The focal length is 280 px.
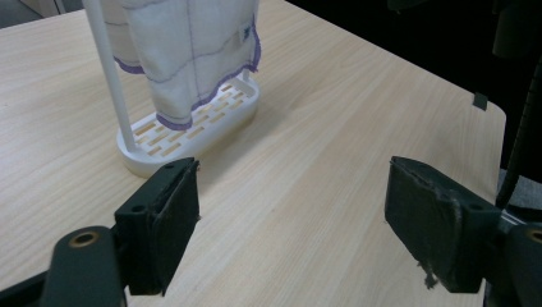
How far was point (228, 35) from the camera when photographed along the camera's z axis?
0.219 metres

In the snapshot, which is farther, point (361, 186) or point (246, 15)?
point (361, 186)

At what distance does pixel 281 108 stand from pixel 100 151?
203mm

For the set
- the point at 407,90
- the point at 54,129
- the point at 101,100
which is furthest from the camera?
the point at 407,90

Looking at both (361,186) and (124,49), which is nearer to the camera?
(124,49)

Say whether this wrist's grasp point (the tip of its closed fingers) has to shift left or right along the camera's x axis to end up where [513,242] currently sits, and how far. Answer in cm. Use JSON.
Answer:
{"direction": "right", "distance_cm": 4.2}

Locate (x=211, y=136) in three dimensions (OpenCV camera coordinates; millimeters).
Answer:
(-58, -17, 273)

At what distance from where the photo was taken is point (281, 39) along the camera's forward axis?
464 millimetres

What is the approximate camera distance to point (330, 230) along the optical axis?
0.252 m

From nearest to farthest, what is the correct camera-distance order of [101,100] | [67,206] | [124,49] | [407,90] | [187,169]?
[187,169]
[124,49]
[67,206]
[101,100]
[407,90]

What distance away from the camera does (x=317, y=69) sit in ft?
1.388

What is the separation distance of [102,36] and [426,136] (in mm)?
372

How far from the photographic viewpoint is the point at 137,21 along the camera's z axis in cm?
14.9

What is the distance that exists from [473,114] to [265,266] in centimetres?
40.6

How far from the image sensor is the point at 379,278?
0.233 metres

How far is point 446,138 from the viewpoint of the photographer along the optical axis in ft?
1.223

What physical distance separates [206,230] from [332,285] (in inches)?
4.41

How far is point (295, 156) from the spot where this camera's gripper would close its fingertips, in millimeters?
188

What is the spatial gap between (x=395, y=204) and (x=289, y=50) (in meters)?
0.398

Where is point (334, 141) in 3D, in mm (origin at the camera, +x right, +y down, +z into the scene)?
(75, -15, 328)

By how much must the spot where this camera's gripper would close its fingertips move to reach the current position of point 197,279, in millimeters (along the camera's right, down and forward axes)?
(-64, 86, 92)

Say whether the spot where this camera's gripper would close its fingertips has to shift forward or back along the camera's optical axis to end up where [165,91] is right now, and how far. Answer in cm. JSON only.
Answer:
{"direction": "forward", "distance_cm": 7.0}

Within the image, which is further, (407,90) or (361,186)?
(407,90)

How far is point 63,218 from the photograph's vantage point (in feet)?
0.705

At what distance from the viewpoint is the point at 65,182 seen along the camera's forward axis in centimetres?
23.4

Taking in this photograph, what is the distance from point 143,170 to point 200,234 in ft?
0.245

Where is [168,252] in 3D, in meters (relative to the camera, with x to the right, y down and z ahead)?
(-0.027, 0.026, 0.074)
